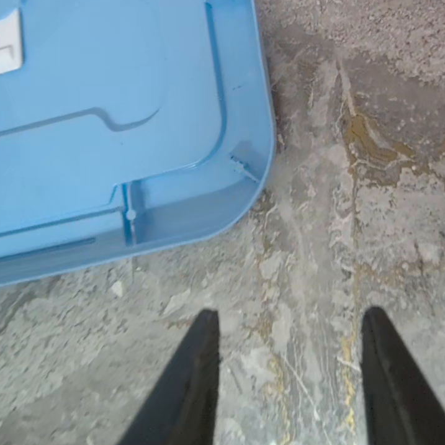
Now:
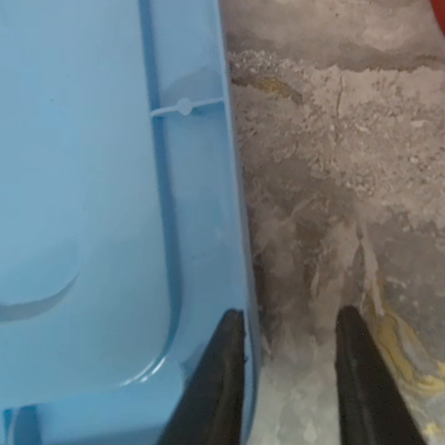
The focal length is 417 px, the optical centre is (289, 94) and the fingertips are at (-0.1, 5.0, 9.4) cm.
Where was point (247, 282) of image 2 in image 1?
[268, 100]
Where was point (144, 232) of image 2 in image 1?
[201, 74]
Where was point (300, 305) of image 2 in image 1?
[301, 114]
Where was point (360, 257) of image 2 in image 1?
[339, 81]
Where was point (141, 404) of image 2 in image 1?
[204, 180]
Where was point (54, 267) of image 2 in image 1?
[147, 98]
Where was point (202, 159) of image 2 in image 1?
[236, 27]
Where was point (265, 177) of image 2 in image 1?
[277, 37]
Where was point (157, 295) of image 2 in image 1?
[211, 112]
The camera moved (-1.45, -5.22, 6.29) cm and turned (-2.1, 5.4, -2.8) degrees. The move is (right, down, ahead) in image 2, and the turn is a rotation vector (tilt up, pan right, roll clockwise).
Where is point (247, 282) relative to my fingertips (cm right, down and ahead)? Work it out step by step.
Match in image 1: (268, 100)
Lens distortion: small
With the camera's turn undone = (268, 100) rotated by (2.1, -5.4, 2.8) degrees = (228, 83)
Parallax in y = 83 - 282 = -199 px
Pixels from centre = 83 - 94 = -11 px
Depth = (focal length × move down - pixels from centre × move ahead) / parallax = (417 × (-5.22) - (-11) × 6.29) / (-199) = (-2176.74 - (-69.19)) / (-199) = -2107.55 / (-199) = 10.6 cm
Right of the camera ≈ -1.1 cm
Down from the camera ≈ 4.5 cm
From the fingertips = (right, down, depth) - fingertips = (-1.1, 4.5, 10.6) - (-0.1, 5.0, 9.4) = (-1.0, -0.5, 1.2) cm
Would the fingertips close on that exact spot? maybe
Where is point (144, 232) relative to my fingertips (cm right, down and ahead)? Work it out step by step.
Match in image 1: (201, 74)
Lens distortion: small
With the camera's turn undone = (201, 74) rotated by (2.1, -5.4, 2.8) degrees = (160, 53)
Parallax in y = 53 - 232 = -179 px
Pixels from centre = 53 - 94 = -41 px
Depth = (focal length × move down - pixels from centre × move ahead) / parallax = (417 × (-5.22) - (-41) × 6.29) / (-179) = (-2176.74 - (-257.89)) / (-179) = -1918.85 / (-179) = 10.7 cm
Right of the camera ≈ -3.7 cm
Down from the camera ≈ 3.3 cm
From the fingertips = (right, down, depth) - fingertips = (-3.7, 3.3, 10.7) - (-0.1, 5.0, 9.4) = (-3.6, -1.7, 1.3) cm
Would the fingertips close on that exact spot? no
